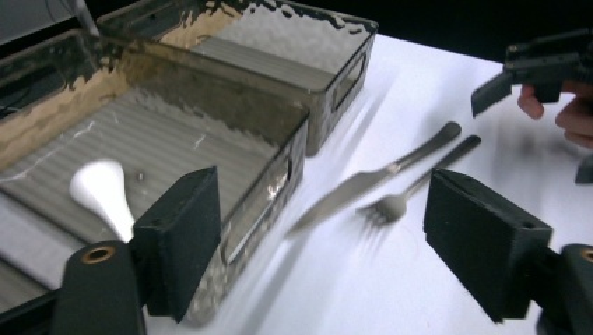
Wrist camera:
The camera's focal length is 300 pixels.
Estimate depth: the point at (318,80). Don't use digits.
Thirty-eight centimetres.
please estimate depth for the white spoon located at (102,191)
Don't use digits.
Twenty-five centimetres.
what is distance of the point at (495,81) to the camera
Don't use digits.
Twenty-six centimetres.
